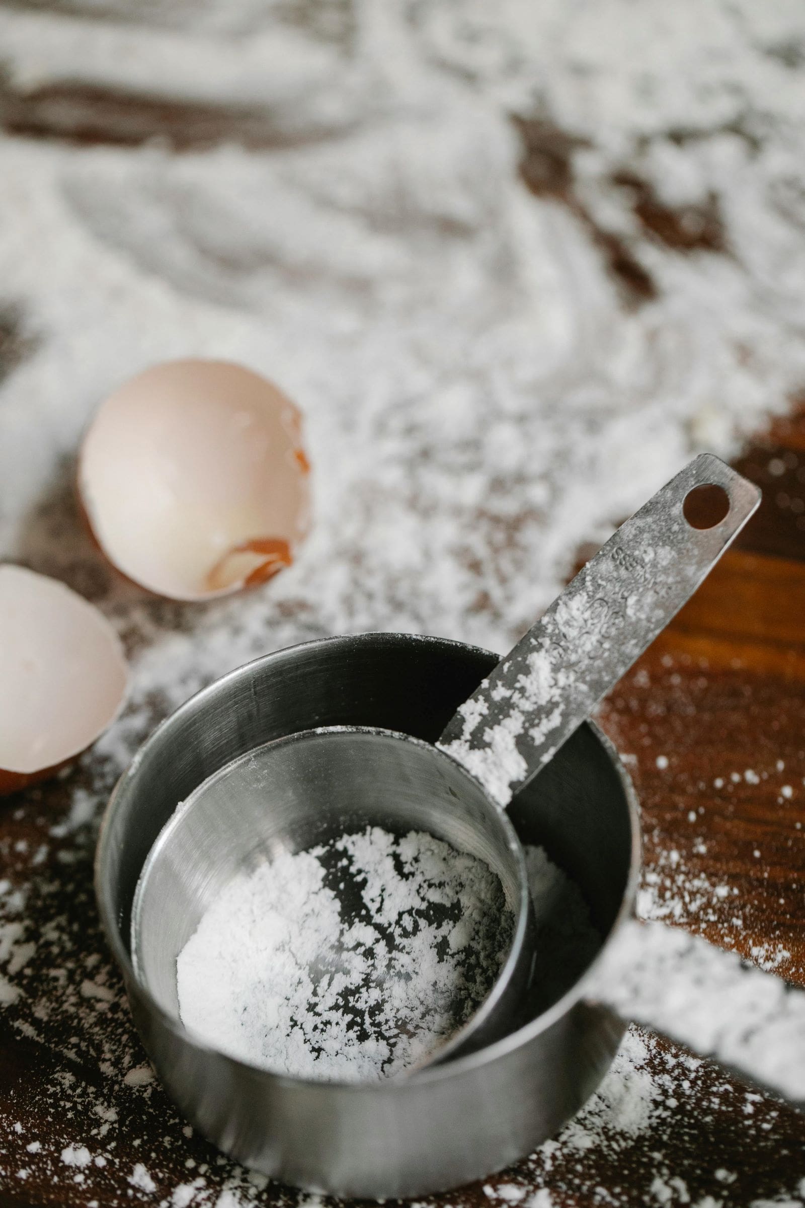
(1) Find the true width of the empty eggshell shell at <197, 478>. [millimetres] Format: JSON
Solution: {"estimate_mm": 44}
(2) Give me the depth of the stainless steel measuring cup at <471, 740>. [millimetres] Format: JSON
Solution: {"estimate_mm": 193}
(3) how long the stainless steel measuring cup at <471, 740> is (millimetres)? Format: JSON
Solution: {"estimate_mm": 113}
